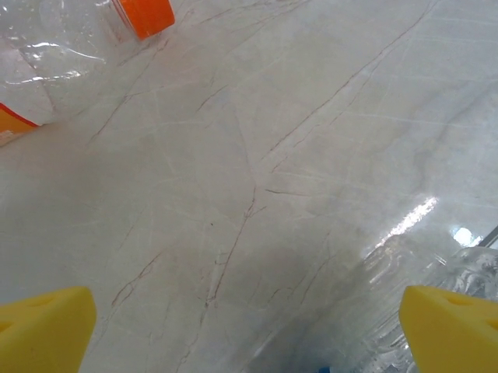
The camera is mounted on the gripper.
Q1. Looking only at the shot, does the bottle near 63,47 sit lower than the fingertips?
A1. no

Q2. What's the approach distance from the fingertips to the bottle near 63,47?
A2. approx. 93 mm

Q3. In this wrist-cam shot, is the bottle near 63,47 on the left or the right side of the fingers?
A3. left

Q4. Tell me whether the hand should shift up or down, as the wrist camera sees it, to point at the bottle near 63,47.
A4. up

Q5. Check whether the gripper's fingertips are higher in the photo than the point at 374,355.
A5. yes

